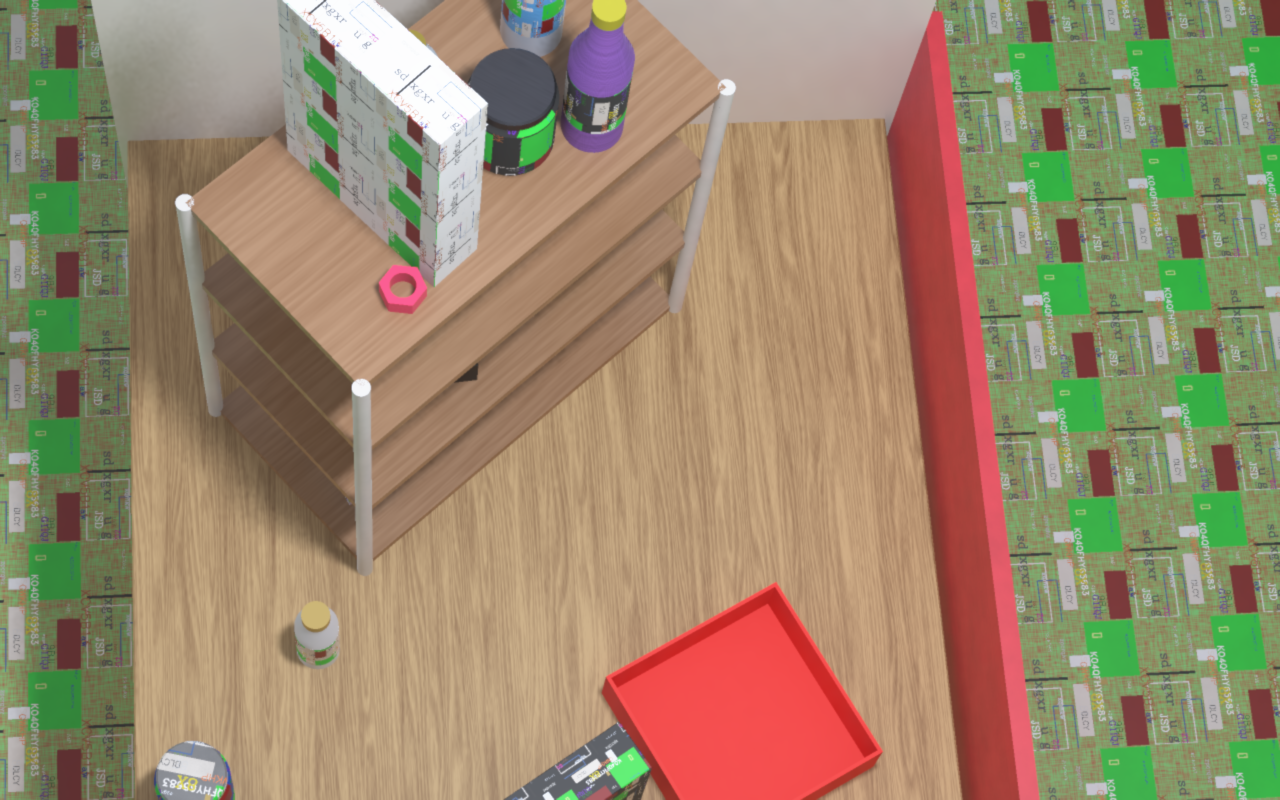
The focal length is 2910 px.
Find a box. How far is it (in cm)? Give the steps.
Pixel: (384, 128)
Edges: (279, 25), (479, 213)
Size in pixels = sqrt((479 - 279)**2 + (213 - 25)**2) = 274 px
True size ~ 25.2 cm
Distance from the camera = focal length * true size / size in pixels = 2910 * 25.2 / 274 = 267.6 cm
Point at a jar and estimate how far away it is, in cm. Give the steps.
Pixel: (516, 110)
Edges: (505, 49), (529, 171)
Size in pixels = sqrt((529 - 505)**2 + (171 - 49)**2) = 124 px
True size ~ 12.1 cm
Distance from the camera = focal length * true size / size in pixels = 2910 * 12.1 / 124 = 284.0 cm
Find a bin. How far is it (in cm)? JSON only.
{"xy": [742, 709], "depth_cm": 313.0}
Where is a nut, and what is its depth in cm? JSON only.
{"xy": [402, 276], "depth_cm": 268.2}
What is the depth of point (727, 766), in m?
3.106
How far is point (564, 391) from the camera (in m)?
3.235
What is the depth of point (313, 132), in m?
2.636
